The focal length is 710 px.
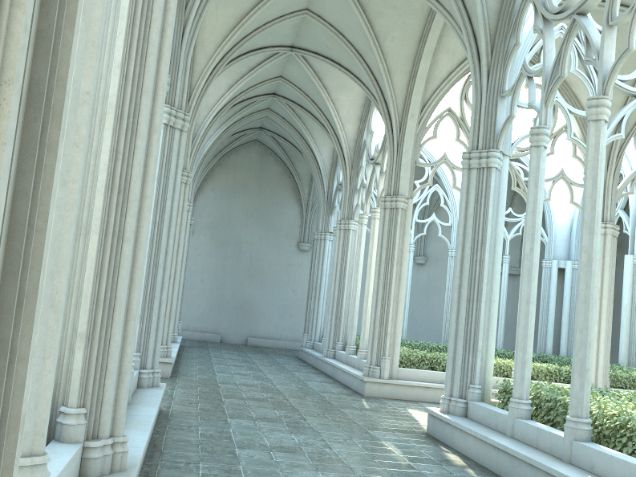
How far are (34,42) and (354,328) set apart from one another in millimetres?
16191

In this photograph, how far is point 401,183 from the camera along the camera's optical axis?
48.3ft

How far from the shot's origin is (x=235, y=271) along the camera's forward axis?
26.8 m

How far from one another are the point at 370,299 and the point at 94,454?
12049mm

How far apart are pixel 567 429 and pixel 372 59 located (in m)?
9.43

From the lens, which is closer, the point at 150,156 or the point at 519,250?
the point at 150,156

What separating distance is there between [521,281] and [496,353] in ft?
48.7

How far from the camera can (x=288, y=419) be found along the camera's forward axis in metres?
10.1

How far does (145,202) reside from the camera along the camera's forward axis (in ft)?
16.3

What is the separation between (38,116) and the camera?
1.57 m

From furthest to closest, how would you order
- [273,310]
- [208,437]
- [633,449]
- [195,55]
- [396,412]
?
[273,310] > [195,55] > [396,412] > [208,437] > [633,449]

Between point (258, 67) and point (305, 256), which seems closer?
point (258, 67)

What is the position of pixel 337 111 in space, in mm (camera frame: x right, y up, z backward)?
(503, 3345, -18744)

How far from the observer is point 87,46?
3.36 meters

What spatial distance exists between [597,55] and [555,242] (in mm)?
17921

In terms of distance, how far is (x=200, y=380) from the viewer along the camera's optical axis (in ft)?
45.1

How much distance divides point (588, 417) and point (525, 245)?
7.30 ft

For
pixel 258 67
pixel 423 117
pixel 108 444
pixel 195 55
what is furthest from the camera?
pixel 258 67

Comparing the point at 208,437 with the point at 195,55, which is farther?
the point at 195,55

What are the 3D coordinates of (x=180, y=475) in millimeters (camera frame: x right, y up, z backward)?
(-1229, -2111, -6293)

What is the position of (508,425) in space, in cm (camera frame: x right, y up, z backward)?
(222, -218, -841)

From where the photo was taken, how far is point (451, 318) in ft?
33.2

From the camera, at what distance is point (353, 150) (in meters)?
19.3
